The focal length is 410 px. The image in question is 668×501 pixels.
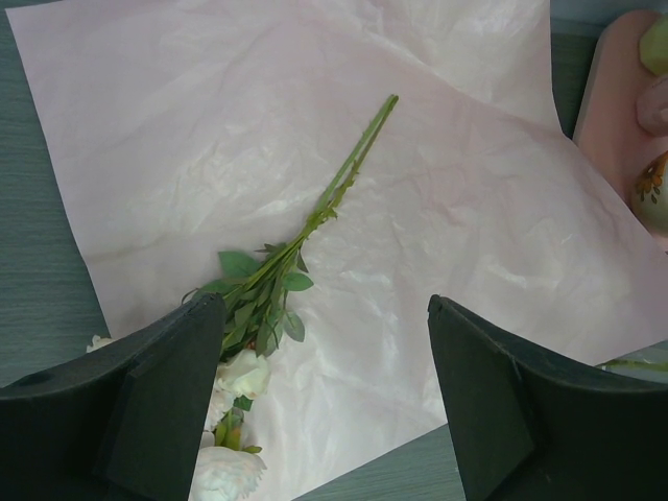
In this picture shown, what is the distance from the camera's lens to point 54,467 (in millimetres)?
61

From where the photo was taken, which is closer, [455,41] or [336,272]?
[336,272]

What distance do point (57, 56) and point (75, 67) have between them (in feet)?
0.06

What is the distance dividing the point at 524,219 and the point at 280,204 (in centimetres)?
27.3

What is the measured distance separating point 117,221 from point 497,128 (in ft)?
1.42

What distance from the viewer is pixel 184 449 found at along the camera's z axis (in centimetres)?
10.9

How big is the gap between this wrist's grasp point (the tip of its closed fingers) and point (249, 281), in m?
0.22

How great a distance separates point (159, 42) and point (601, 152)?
0.52 m

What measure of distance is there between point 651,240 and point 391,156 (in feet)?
0.92

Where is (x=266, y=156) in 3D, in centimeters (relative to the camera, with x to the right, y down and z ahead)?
(-7.0, -9.9, 42.1)

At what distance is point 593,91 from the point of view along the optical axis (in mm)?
510

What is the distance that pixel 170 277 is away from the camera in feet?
1.25

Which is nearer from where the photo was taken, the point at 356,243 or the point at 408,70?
the point at 356,243

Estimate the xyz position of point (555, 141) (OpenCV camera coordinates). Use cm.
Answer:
(26.3, -13.3, 48.4)

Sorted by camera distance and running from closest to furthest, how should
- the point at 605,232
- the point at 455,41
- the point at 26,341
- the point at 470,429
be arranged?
the point at 470,429
the point at 26,341
the point at 605,232
the point at 455,41

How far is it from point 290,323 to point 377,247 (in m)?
0.13

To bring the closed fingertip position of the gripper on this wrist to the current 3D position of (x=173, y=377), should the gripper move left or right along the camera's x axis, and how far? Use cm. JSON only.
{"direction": "left", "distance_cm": 3.7}

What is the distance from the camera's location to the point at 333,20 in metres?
0.46

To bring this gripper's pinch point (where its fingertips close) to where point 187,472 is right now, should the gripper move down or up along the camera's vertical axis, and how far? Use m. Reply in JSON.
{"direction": "down", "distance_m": 0.042}

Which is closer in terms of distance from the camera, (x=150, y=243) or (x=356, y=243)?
(x=150, y=243)

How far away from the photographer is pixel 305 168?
430mm

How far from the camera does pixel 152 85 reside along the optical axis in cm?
39.8

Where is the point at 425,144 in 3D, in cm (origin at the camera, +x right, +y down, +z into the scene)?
(10.5, -12.5, 47.3)

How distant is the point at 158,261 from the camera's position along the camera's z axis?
380 millimetres

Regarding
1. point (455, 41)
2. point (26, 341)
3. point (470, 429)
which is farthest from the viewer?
point (455, 41)

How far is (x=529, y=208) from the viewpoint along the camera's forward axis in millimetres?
464

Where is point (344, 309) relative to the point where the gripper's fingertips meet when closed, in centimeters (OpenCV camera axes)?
(1.4, 4.0, 27.2)
